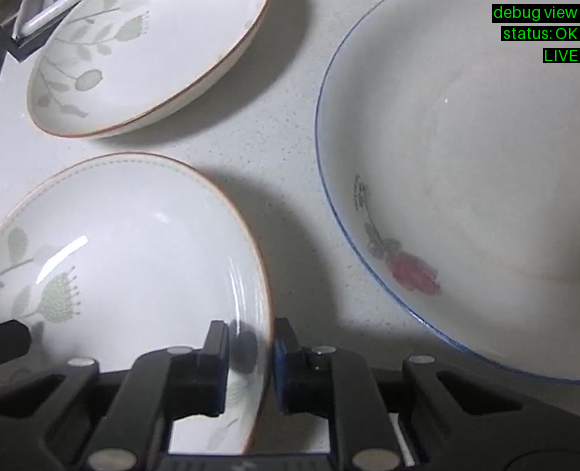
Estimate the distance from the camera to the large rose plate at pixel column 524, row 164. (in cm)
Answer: Approx. 17 centimetres
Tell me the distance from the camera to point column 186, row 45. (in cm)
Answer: Approx. 27 centimetres
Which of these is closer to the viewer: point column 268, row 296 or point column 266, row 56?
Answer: Point column 268, row 296
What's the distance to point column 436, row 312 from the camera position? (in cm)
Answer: Approx. 14 centimetres
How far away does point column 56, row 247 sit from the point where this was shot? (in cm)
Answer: Approx. 22 centimetres
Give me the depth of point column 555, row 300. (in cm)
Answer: Approx. 15 centimetres
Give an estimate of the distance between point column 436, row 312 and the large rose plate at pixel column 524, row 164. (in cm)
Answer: Approx. 8 centimetres
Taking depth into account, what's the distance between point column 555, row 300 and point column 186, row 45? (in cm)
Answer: Approx. 26 centimetres
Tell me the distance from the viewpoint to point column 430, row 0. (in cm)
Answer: Approx. 19 centimetres
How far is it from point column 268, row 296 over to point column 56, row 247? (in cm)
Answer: Approx. 14 centimetres
